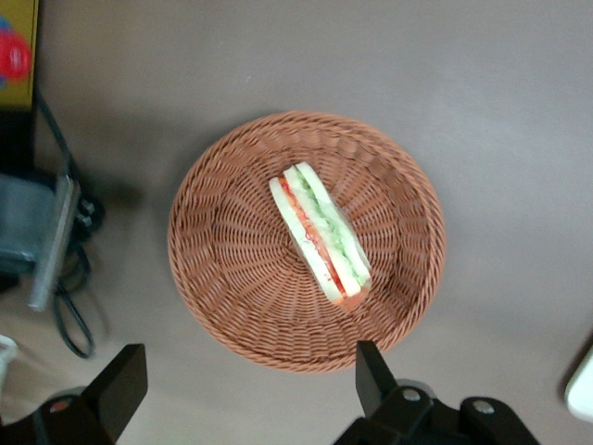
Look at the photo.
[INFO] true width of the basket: 0.288 m.
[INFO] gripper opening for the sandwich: 0.050 m.
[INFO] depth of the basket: 0.441 m.
